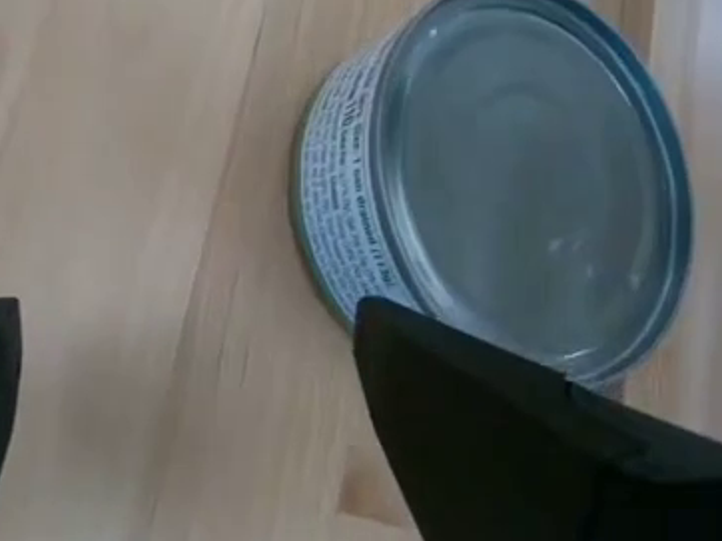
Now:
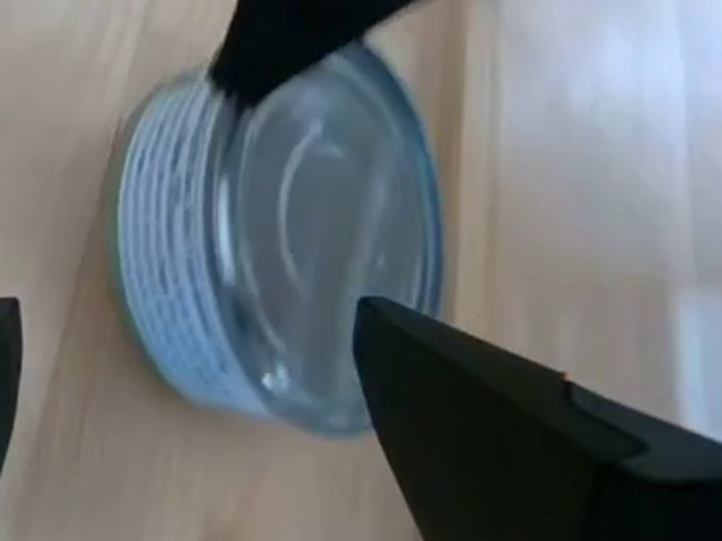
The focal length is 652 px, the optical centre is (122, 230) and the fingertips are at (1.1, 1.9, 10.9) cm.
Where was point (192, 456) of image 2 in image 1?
[338, 382]
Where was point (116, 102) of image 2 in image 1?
[257, 9]
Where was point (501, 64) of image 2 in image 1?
out of view
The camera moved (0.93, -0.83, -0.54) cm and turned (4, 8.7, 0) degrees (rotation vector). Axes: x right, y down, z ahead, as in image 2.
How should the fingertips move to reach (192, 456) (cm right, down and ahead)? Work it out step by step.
Same point in image 1: (338, 382)
Lens distortion: small
With the camera's turn undone = (338, 382) rotated by (-4, -8.7, 0) degrees = (236, 424)
Parallax in x = 236 − 192 = 44 px
Pixels from centre = 236 − 122 = 114 px
Depth = (focal length × move right − pixels from centre × move ahead) ÷ parallax = (652 × 0.93 − 114 × (-0.54)) ÷ 44 = (606.36 − (-61.56)) ÷ 44 = 667.92 ÷ 44 = 15.2 cm
Right of the camera = (x − centre x) × depth ÷ focal length = (192 − 122) × 15.2 ÷ 652 = 1.6 cm
Down from the camera = (y − centre y) × depth ÷ focal length = (456 − 230) × 15.2 ÷ 652 = 5.3 cm
Offset = (right, down, depth) − fingertips = (1.6, 5.3, 15.2) − (1.1, 1.9, 10.9) = (0.5, 3.4, 4.3) cm
Between the fingers? no
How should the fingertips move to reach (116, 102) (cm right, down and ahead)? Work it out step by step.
Same point in image 1: (257, 9)
Lens distortion: small
With the camera's turn undone = (257, 9) rotated by (-4, -8.7, 0) degrees = (154, 62)
Parallax in y = 62 − 102 = -40 px
Pixels from centre = 62 − 230 = -168 px
Depth = (focal length × move down − pixels from centre × move ahead) ÷ parallax = (652 × (-0.83) − (-168) × (-0.54)) ÷ (-40) = (-541.16 − 90.72) ÷ (-40) = -631.88 ÷ (-40) = 15.8 cm
Right of the camera = (x − centre x) × depth ÷ focal length = (116 − 122) × 15.8 ÷ 652 = -0.1 cm
Down from the camera = (y − centre y) × depth ÷ focal length = (102 − 230) × 15.8 ÷ 652 = -3.1 cm
Offset = (right, down, depth) − fingertips = (-0.1, -3.1, 15.8) − (1.1, 1.9, 10.9) = (-1.2, -5.0, 4.9) cm
Between the fingers? no
